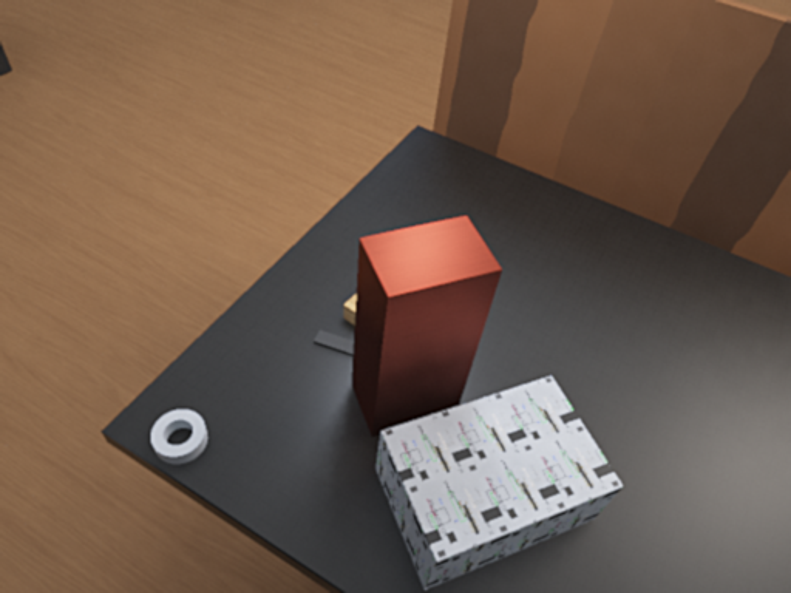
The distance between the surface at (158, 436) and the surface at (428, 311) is 0.34 m.
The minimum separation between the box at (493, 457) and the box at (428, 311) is 0.04 m.
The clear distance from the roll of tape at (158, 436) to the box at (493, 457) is 0.19 m.
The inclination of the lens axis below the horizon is 49°.
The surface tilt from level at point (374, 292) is 90°.
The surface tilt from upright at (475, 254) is 90°.
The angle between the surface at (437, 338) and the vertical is 0°.
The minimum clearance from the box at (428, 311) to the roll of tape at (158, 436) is 0.18 m.
